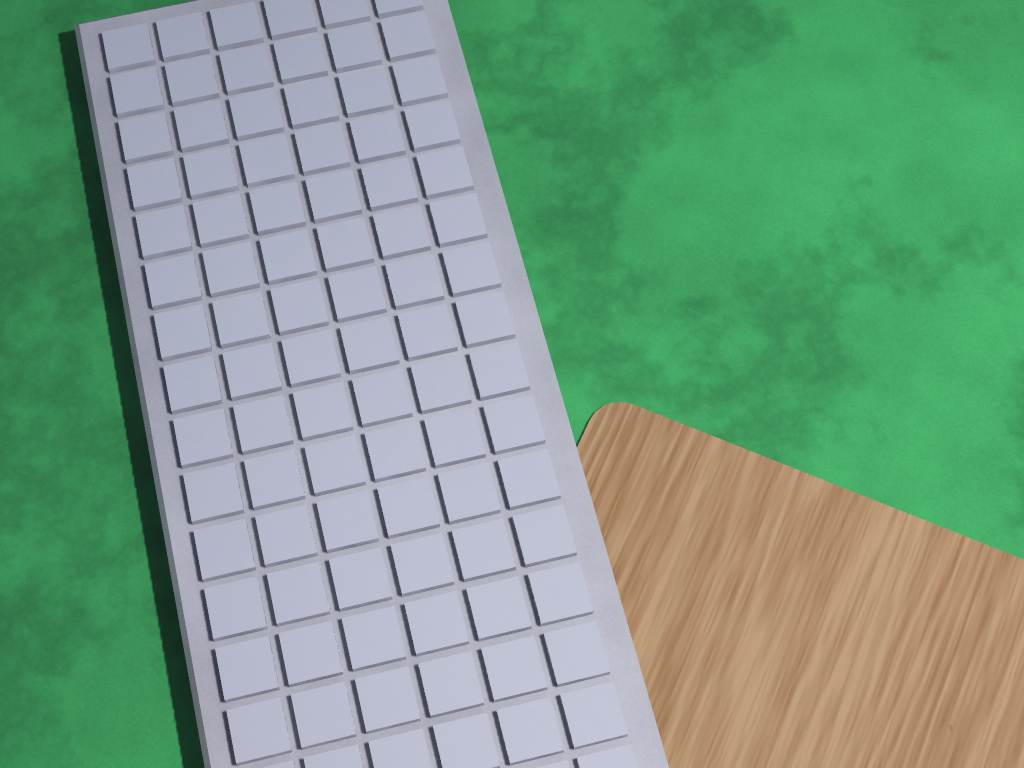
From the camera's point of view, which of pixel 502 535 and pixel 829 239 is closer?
pixel 502 535

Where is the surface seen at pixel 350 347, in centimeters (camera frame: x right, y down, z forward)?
(-5.1, -1.2, 55.8)

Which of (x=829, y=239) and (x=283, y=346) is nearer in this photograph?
(x=283, y=346)

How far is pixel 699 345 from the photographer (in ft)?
1.902

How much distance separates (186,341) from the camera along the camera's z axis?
0.559 m

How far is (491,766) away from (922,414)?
184mm

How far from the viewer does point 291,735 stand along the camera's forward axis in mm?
509

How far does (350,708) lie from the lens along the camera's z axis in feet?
1.671

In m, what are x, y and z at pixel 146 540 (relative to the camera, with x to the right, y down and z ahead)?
(-0.115, 0.049, 0.551)

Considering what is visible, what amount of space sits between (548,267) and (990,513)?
0.165 meters

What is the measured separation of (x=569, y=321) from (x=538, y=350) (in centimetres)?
2.7

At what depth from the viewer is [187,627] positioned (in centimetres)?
52.2

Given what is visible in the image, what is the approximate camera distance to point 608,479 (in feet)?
1.829

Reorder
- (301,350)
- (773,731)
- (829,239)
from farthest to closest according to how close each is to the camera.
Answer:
(829,239)
(301,350)
(773,731)

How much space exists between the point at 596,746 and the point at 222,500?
136 millimetres

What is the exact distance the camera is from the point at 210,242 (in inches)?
22.65

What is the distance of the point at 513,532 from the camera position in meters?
0.535
